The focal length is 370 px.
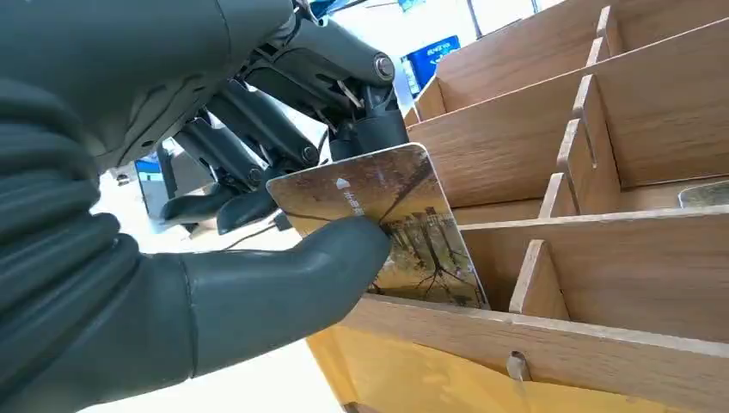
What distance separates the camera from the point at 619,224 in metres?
0.089

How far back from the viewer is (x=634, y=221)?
0.086 meters

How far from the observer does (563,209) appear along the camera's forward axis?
0.110 metres

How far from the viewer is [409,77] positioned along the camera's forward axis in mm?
381

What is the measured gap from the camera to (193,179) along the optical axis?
1.131 m

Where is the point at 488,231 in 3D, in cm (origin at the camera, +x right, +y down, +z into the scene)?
(3.8, 0.7, 11.2)

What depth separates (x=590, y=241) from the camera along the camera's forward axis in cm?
9.5

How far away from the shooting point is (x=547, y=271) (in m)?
0.103

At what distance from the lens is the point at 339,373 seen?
6.04 inches

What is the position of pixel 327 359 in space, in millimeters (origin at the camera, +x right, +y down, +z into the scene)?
(-15, 61, 151)

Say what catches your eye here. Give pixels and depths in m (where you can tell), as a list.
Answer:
- wooden box (603, 259): 0.096 m
- card (420, 234)
